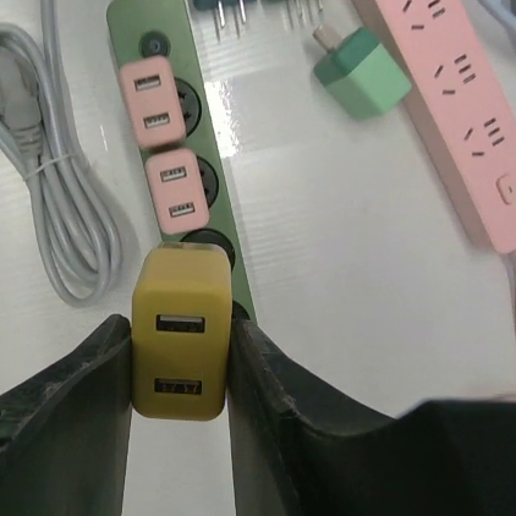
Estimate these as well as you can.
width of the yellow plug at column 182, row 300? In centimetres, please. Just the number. 2.5
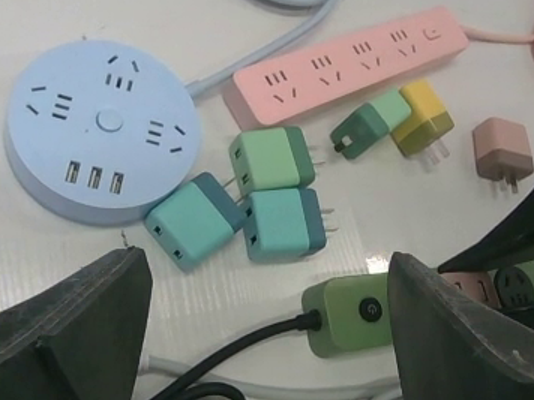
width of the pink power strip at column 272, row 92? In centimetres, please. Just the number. 4.2
